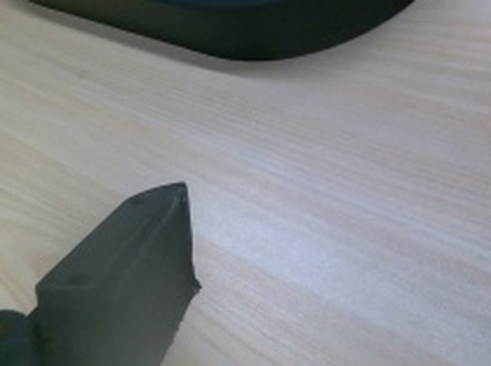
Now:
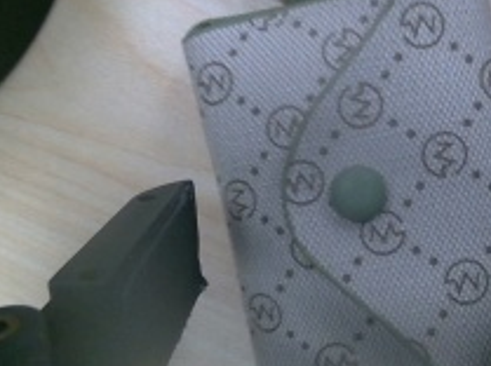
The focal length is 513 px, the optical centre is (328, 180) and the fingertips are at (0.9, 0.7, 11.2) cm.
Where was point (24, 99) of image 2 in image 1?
[423, 13]
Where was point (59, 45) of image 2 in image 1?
out of view
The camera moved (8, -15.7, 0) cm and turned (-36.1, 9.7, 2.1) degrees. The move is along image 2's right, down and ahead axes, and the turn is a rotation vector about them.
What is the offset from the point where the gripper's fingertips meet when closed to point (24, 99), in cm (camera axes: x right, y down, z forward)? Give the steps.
Match in image 1: (423, 13)
Lens distortion: small
With the camera's turn undone = (423, 13) rotated by (36.1, -9.7, -2.1) degrees = (344, -522)
Disparity in y = -522 − 99 = -621 px
Pixels from centre = -522 − 180 = -702 px
Depth = (focal length × move down − pixels from centre × move ahead) ÷ disparity = (513 × (-15.7) − (-702) × 0) ÷ (-621) = (-8054.1 − 0) ÷ (-621) = -8054.1 ÷ (-621) = 13.0 cm
Right of the camera = (x − centre x) × depth ÷ focal length = (24 − 328) × 13.0 ÷ 513 = -7.7 cm
Down from the camera = (y − centre y) × depth ÷ focal length = (99 − 180) × 13.0 ÷ 513 = -2.1 cm
Offset = (right, down, depth) − fingertips = (-7.7, -2.1, 13.0) − (0.9, 0.7, 11.2) = (-8.6, -2.8, 1.8) cm
Between the fingers? no
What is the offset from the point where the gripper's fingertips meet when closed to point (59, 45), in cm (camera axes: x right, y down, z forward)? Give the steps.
Match in image 1: out of view, so can't triangulate
Estimated depth ≈ 12.6 cm
Right of the camera = (x − centre x) × depth ÷ focal length = (59 − 328) × 12.6 ÷ 513 = -6.6 cm
Down from the camera = (y − centre y) × depth ÷ focal length = (45 − 180) × 12.6 ÷ 513 = -3.3 cm
Offset = (right, down, depth) − fingertips = (-6.6, -3.3, 12.6) − (0.9, 0.7, 11.2) = (-7.5, -4.0, 1.4) cm
Between the fingers? no
